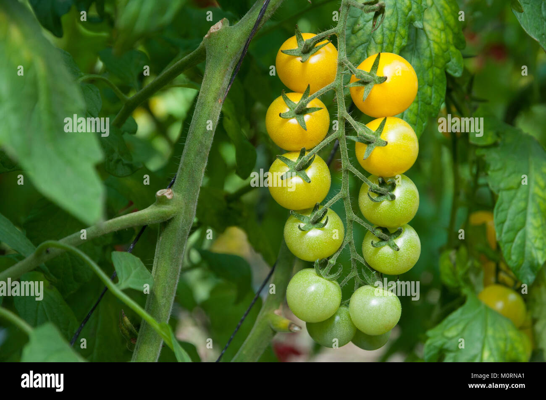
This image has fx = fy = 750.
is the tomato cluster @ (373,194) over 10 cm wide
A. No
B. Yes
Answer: A. No
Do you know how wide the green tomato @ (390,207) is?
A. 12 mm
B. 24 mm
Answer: B. 24 mm
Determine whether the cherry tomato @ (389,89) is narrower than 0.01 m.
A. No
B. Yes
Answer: A. No
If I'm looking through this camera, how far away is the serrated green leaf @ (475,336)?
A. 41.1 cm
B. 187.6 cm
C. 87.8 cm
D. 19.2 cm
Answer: A. 41.1 cm
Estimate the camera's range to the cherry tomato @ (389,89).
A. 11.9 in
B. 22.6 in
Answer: A. 11.9 in
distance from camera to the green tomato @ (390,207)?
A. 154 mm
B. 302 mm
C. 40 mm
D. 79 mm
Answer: B. 302 mm
